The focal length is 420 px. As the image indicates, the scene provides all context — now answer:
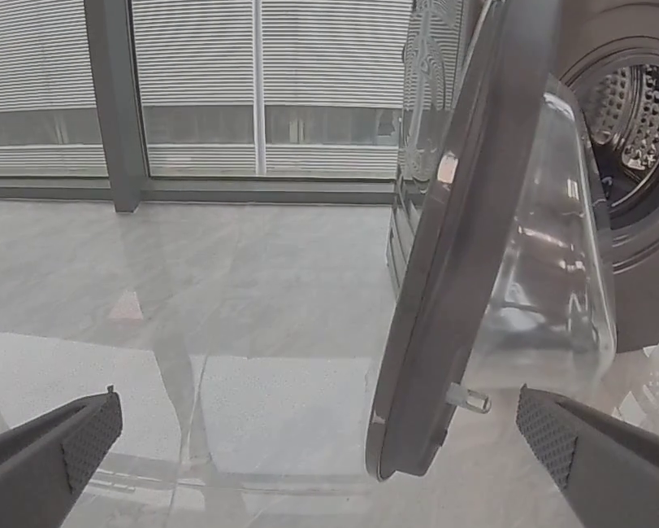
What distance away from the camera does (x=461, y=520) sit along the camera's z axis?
588 millimetres

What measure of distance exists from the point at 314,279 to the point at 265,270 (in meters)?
0.129

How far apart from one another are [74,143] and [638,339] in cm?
171.1

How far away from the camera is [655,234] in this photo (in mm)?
651

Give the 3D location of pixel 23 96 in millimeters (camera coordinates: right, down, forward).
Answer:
(-1043, -531, 1145)

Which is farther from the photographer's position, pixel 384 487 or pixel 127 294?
pixel 127 294

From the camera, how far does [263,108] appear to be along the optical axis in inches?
48.94

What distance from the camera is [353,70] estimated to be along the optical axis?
1.183 meters

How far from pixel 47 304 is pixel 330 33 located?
1058 millimetres

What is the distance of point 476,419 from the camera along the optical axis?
73.8 cm

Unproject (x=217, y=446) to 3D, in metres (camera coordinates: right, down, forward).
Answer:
(-0.180, 0.306, 0.673)

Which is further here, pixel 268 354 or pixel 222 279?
pixel 222 279

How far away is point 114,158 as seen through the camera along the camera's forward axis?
3.803 feet

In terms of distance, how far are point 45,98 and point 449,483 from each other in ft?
5.029

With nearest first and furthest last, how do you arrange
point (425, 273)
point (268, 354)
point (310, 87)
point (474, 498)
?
point (425, 273)
point (474, 498)
point (268, 354)
point (310, 87)

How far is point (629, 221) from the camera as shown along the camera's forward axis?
647 millimetres

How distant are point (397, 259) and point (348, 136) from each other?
0.537m

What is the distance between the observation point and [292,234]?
1.202m

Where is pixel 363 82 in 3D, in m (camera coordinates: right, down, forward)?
(0.109, -0.549, 1.207)

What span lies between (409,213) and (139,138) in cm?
93.2

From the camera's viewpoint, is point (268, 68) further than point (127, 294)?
Yes

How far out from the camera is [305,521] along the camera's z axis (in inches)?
23.06

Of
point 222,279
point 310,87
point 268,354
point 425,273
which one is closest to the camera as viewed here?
point 425,273
